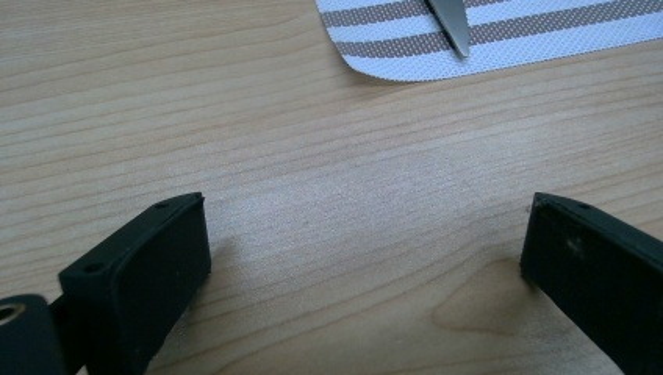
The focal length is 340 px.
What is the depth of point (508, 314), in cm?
9.3
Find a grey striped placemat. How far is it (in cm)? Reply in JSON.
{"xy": [385, 33], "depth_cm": 14.1}
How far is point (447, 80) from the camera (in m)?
0.130
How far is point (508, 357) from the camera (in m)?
0.088
